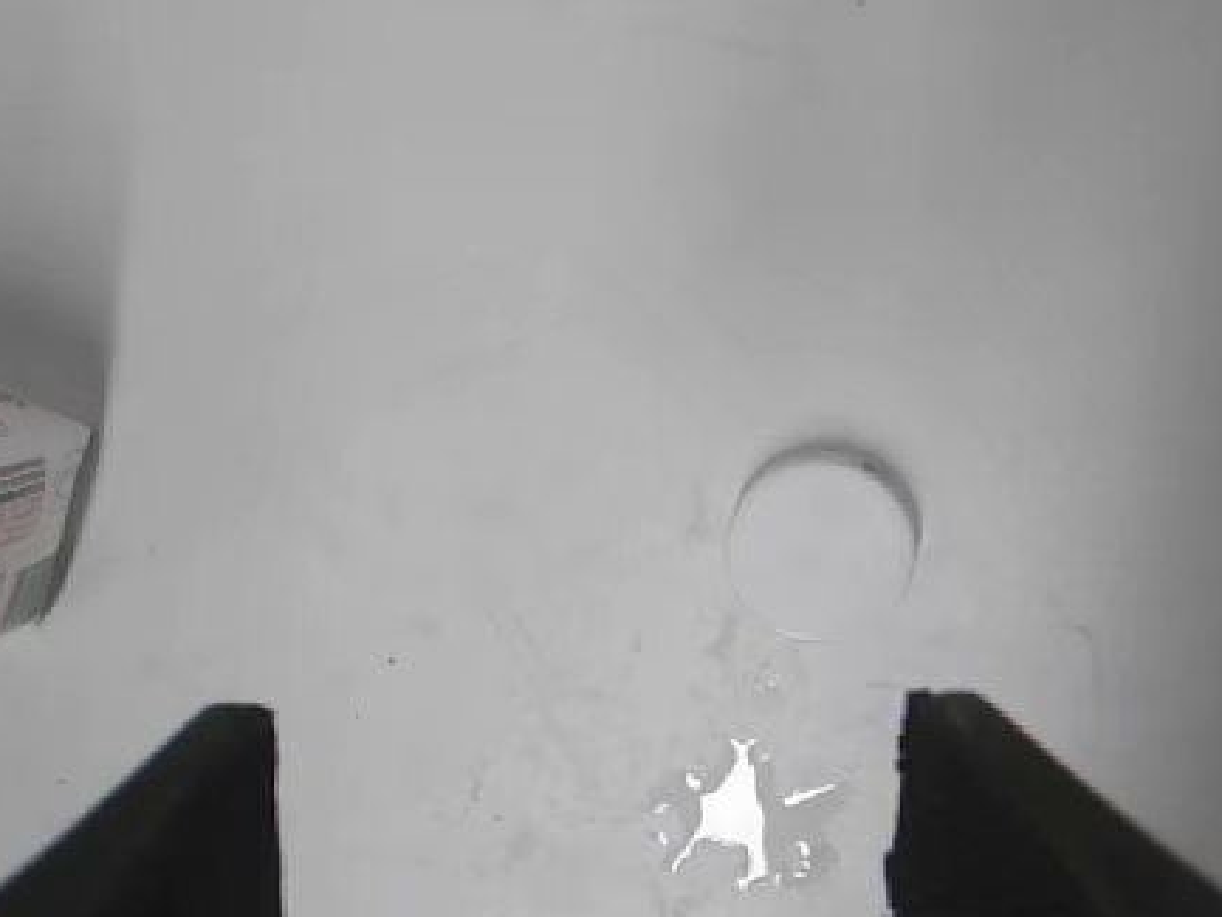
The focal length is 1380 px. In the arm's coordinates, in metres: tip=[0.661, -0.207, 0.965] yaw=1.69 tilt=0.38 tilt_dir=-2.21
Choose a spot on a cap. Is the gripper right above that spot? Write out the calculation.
Cap: pixel (825, 548)
Where the gripper would land: (807, 493)
Error right in the image ~ 0.005 m
Error up in the image ~ -0.012 m
Image right, in the arm's axes = (cos(yaw), sin(yaw)) = (cos(1.69), sin(1.69)) = (-0.119, 0.993)
Image up, in the arm's axes = (-sin(yaw), cos(yaw)) = (-0.993, -0.119)
Move = error right * image right + error up * image up = 0.005 * (-0.119, 0.993) + (-0.012) * (-0.993, -0.119) = (0.011, 0.006) m
Target = tip + move = (0.661, -0.207) + (0.011, 0.006) = (0.672, -0.201) m
Length of the move = sqrt(0.011**2 + 0.006**2) = 0.013 m
Lined up (within 0.02 m)? 0.013 < 0.02, so yes
